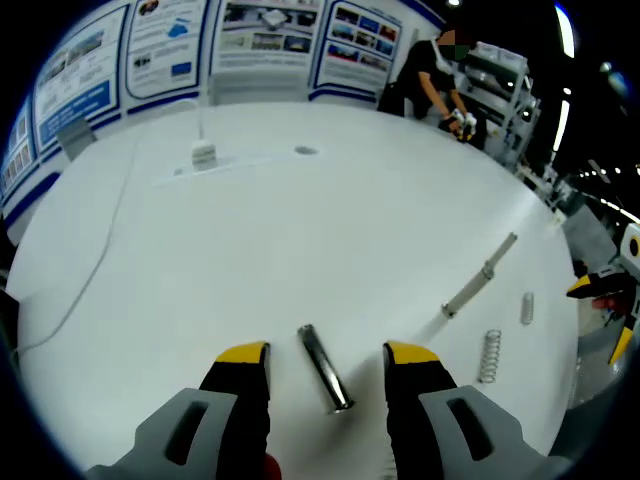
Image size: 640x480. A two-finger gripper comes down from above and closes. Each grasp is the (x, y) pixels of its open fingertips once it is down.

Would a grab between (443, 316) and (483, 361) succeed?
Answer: No

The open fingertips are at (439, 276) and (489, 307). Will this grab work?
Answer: Yes

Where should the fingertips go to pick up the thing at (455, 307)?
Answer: [[448, 273], [483, 315]]

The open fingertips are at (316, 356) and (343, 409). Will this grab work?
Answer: No

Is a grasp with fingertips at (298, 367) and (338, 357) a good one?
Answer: Yes

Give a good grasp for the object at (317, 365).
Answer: [[296, 377], [347, 360]]

